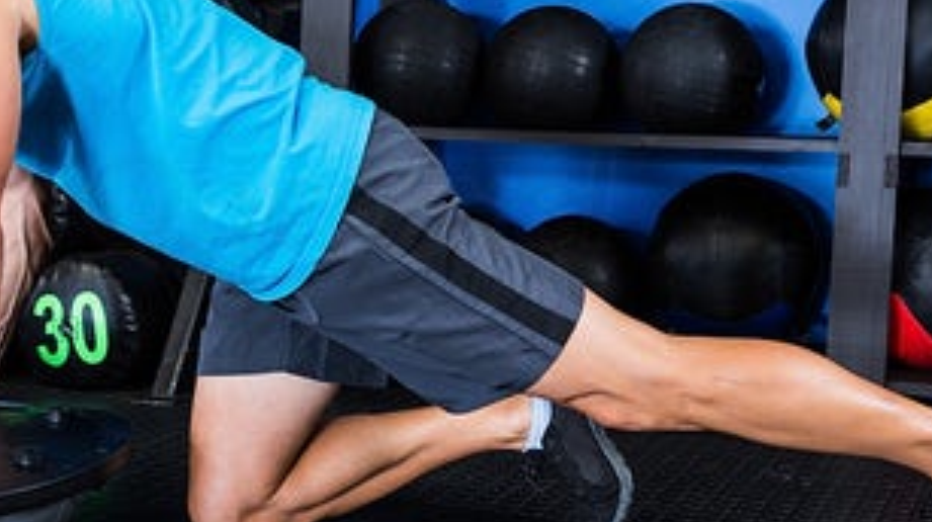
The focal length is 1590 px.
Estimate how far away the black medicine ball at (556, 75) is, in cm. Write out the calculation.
Edges: (483, 67), (615, 67)
Physical span ~ 28.1 cm
Apparent span = 615 - 483 = 132 px
Depth = focal length * physical span / apparent span = 1590 * 28.1 / 132 = 338.5 cm
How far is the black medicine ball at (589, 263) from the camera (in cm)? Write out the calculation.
Edges: (529, 230), (639, 307)
Physical span ~ 29.0 cm
Apparent span = sqrt((639 - 529)**2 + (307 - 230)**2) = 134 px
Depth = focal length * physical span / apparent span = 1590 * 29.0 / 134 = 344.1 cm
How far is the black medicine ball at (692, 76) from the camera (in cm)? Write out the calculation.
Edges: (619, 68), (765, 68)
Physical span ~ 30.4 cm
Apparent span = 765 - 619 = 146 px
Depth = focal length * physical span / apparent span = 1590 * 30.4 / 146 = 331.1 cm
